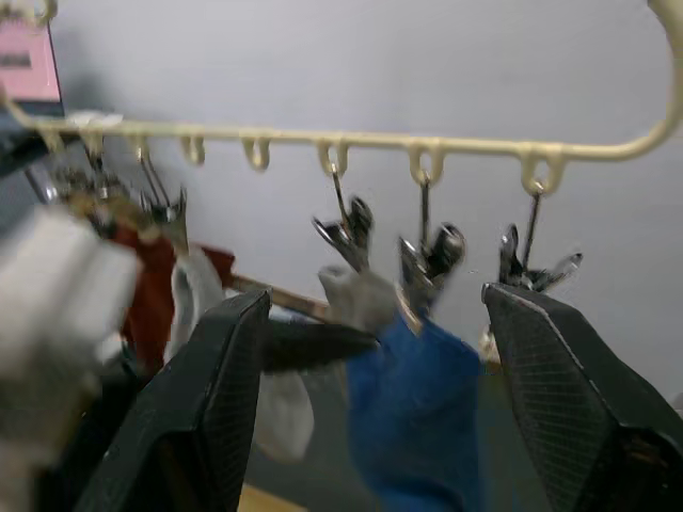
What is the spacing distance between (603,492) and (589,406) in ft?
0.041

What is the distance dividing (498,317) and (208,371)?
66 millimetres

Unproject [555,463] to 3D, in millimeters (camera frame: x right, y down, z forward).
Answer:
(37, 36, 71)

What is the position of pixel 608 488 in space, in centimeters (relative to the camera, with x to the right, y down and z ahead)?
(4.0, 3.5, 6.2)

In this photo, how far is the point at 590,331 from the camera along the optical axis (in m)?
0.074

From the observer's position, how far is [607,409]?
0.060 metres

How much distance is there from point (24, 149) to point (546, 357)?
1.118m

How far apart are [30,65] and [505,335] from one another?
4.130 ft

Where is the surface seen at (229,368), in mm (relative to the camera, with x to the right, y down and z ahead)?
(-19, 20, 71)

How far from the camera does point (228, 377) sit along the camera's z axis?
70 millimetres

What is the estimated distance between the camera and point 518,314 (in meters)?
0.088

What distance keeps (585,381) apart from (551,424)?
0.042ft

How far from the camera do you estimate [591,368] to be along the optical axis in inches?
2.61

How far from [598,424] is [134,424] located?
0.230 ft

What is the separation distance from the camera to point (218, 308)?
0.293 feet

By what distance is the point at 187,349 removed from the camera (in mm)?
75

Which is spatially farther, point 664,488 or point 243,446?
point 243,446

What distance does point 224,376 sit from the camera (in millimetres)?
69

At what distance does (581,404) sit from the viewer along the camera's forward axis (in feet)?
0.215
